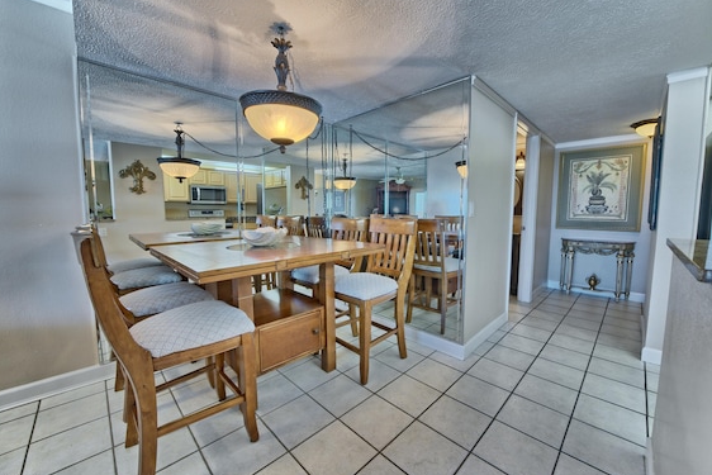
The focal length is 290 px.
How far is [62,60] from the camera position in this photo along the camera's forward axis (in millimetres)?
1664

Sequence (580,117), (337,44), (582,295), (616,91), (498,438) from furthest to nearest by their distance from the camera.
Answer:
(582,295) → (580,117) → (616,91) → (337,44) → (498,438)

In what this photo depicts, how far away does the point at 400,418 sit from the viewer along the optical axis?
1.55 metres

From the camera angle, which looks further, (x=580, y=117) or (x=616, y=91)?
(x=580, y=117)

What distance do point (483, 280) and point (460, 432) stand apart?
1283 millimetres

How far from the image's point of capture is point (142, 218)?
2414mm

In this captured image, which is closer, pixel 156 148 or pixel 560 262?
pixel 156 148

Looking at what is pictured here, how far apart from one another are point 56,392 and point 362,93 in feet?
9.59

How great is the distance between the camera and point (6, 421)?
1.51 m

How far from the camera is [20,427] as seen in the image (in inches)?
57.8

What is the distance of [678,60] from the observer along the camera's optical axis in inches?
70.9

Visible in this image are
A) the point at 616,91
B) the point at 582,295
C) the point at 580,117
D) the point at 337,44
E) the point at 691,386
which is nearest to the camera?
the point at 691,386

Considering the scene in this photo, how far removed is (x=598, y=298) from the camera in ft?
12.1

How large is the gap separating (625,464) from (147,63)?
350cm

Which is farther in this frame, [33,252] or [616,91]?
[616,91]

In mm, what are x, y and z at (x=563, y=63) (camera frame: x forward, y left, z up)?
(1846, -1344, 1129)

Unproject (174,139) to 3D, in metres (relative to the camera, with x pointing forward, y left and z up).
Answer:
(2.90, 1.85, 1.00)

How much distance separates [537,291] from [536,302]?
1.23 feet

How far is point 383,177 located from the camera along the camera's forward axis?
3.66 m

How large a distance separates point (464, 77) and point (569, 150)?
275cm

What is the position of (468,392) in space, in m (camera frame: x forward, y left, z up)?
(1.78, -0.70, -0.96)

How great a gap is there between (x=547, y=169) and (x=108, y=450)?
4.78m

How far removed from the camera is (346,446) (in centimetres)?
137
